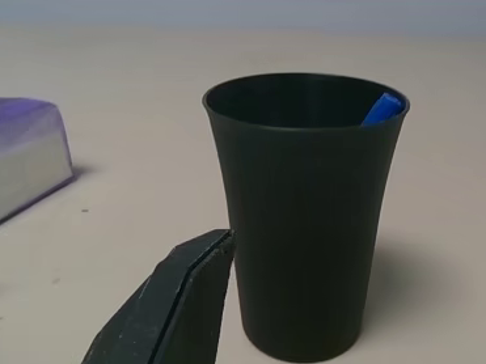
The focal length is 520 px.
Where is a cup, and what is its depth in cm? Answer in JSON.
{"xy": [304, 212], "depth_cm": 19.8}
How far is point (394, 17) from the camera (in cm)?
140.1
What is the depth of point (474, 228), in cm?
35.2
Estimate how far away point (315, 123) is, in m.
0.25
